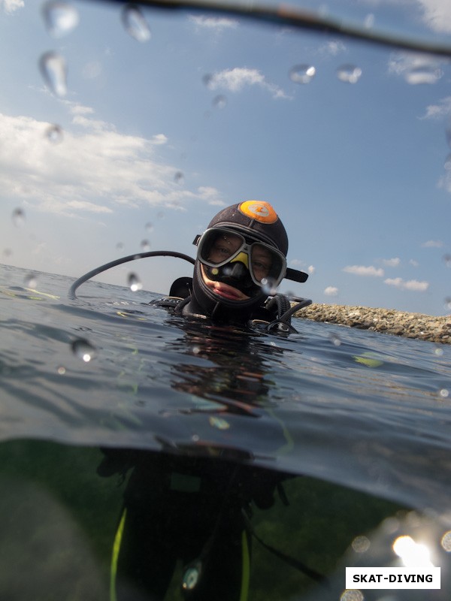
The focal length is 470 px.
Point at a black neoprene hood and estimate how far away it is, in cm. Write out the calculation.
Position in the image: (254, 222)
Opposite edges: (219, 211), (287, 236)
Apparent size = sqrt((287 - 219)**2 + (236 - 211)**2) = 72 px
True size ~ 14.8 cm
Distance from the camera = focal length * true size / apparent size = 470 * 14.8 / 72 = 96.6 cm
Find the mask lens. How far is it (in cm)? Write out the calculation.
Position in the image: (231, 251)
Opposite edges: (199, 240), (285, 269)
Apparent size = sqrt((285 - 199)**2 + (269 - 240)**2) = 91 px
True size ~ 18.1 cm
Distance from the camera = focal length * true size / apparent size = 470 * 18.1 / 91 = 93.5 cm
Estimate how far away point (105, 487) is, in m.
0.389
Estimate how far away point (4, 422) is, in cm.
40.1
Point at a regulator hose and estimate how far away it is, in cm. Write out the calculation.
Position in the image: (125, 261)
Opposite edges: (71, 286), (189, 256)
Apparent size = sqrt((189 - 71)**2 + (286 - 256)**2) = 122 px
True size ~ 29.2 cm
Distance from the camera = focal length * true size / apparent size = 470 * 29.2 / 122 = 112.5 cm
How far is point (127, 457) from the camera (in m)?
0.395
